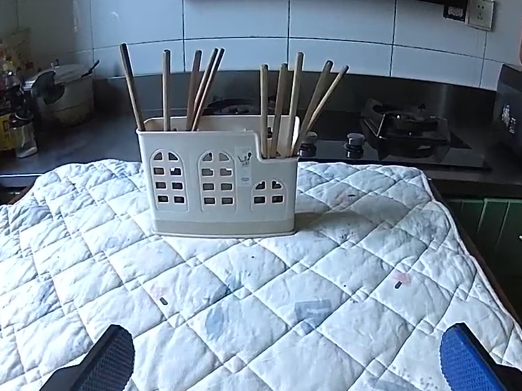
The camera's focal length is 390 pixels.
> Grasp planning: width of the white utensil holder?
Around 19.1 cm.
